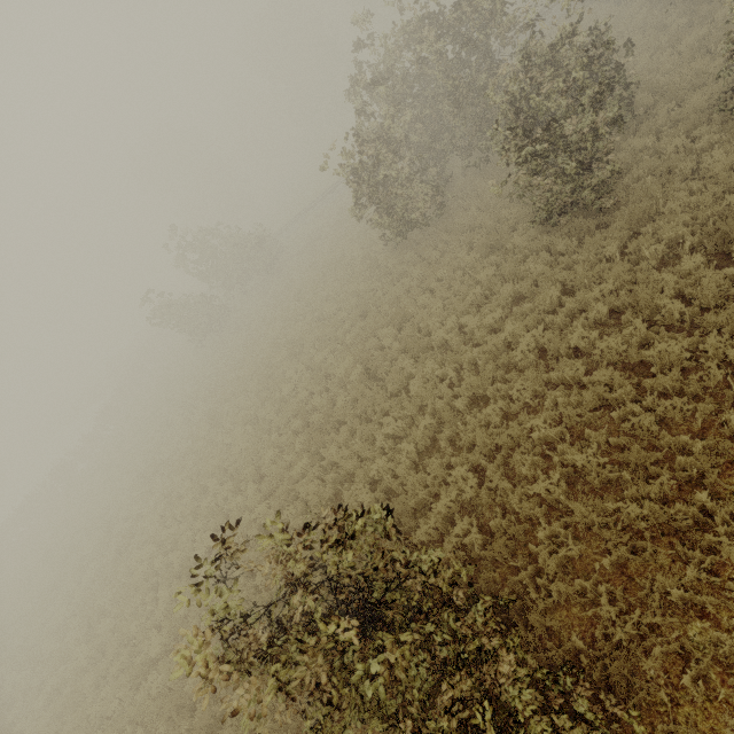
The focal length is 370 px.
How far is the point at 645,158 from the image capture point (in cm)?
1063

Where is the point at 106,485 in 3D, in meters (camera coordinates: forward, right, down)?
(23.22, -16.51, 7.51)

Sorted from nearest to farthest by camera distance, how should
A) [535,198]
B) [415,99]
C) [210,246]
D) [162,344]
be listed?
[535,198]
[415,99]
[210,246]
[162,344]

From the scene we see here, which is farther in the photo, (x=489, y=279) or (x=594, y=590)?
(x=489, y=279)

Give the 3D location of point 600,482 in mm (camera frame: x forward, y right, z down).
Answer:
(6453, 4104, 2027)

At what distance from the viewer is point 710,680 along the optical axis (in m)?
4.47

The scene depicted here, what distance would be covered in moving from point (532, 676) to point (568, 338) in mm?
6570

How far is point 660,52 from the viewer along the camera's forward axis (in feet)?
45.2

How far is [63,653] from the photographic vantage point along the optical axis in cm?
1356

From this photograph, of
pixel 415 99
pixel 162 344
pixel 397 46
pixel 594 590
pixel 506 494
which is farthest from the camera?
pixel 162 344

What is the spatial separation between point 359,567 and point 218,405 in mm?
14635

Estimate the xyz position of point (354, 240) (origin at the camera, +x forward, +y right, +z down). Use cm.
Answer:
(2238, -73, -773)

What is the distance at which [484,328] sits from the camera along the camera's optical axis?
10531 millimetres

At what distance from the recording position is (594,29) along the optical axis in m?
10.2

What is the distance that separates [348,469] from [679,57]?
18018 millimetres

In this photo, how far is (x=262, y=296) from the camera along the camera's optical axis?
28344 millimetres

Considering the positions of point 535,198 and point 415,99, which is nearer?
point 535,198

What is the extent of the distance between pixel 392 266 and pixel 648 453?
41.7 ft

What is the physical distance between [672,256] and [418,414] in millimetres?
7061

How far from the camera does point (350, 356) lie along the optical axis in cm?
1350

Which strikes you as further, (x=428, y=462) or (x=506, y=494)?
(x=428, y=462)
